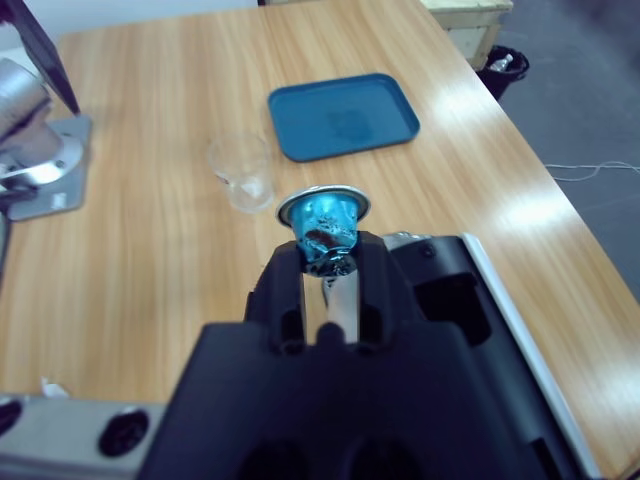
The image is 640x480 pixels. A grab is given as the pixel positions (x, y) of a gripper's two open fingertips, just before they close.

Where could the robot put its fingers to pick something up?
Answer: [[216, 181], [273, 159]]

